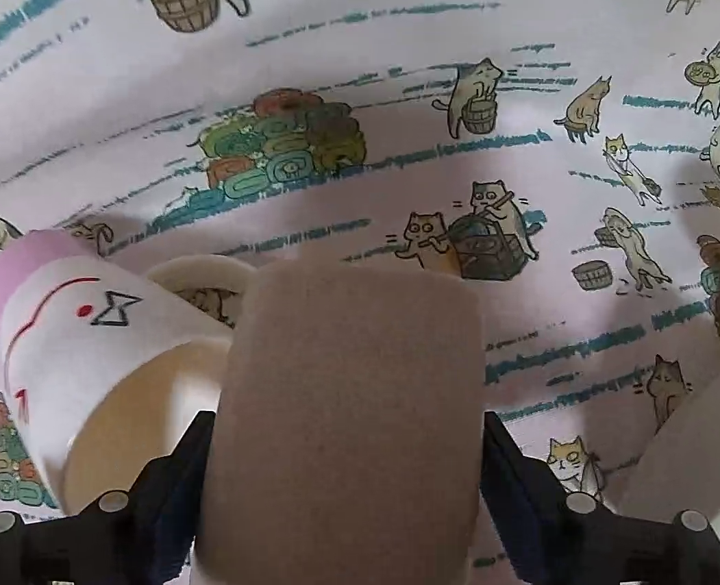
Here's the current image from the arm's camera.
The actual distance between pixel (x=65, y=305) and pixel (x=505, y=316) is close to 6.0 inches.
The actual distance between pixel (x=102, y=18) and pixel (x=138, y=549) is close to 5.4 inches.
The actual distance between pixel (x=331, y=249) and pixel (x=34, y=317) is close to 4.6 inches.
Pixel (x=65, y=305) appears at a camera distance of 3.9 inches.
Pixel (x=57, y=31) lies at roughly 3.3 inches from the camera.
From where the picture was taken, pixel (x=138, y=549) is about 2.4 inches away.
